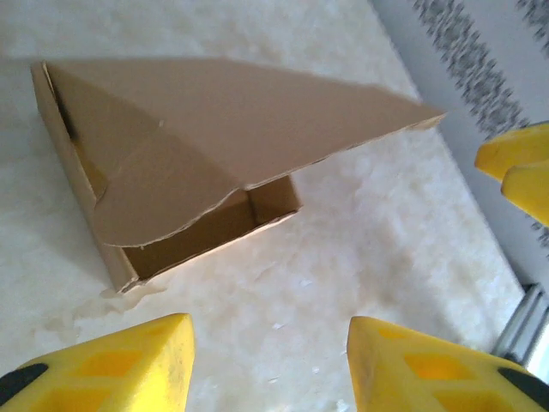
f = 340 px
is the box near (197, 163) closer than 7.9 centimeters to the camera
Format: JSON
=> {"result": false}
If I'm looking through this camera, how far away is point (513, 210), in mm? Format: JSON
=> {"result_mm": 625}
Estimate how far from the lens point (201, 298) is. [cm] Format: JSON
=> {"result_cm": 26.9}
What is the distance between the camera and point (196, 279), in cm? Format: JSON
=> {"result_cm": 27.3}
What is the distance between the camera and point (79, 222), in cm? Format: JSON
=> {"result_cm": 23.9}
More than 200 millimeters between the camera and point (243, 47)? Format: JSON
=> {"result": true}
